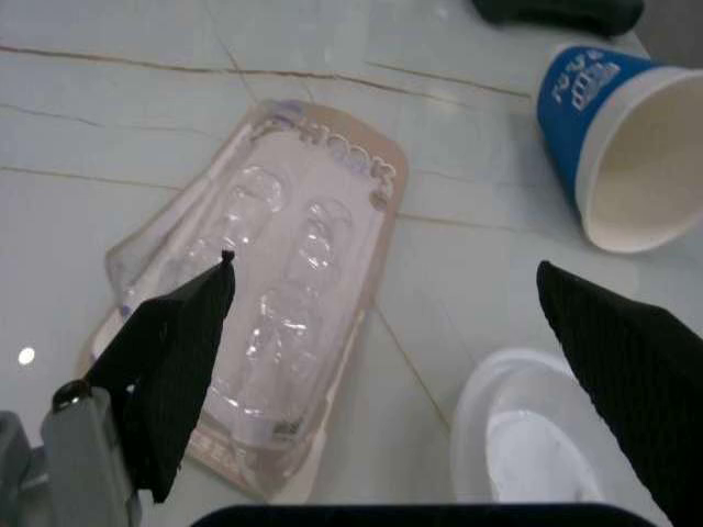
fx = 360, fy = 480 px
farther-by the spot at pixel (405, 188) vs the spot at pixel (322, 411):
3.6 inches
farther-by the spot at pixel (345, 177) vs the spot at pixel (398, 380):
2.9 inches
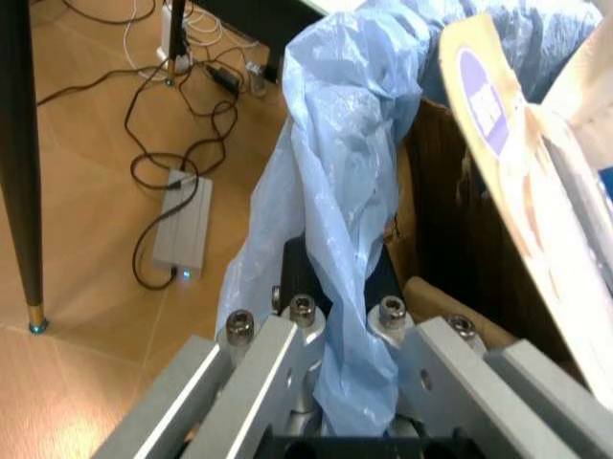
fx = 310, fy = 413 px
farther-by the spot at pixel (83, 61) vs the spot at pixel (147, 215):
5.6 inches
